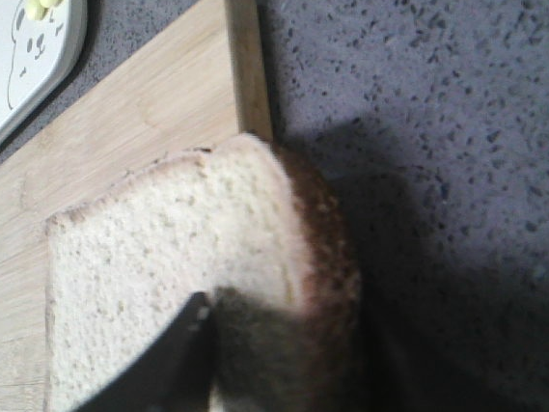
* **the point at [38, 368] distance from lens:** 229 mm
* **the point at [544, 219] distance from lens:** 106 mm
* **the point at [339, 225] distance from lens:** 105 mm
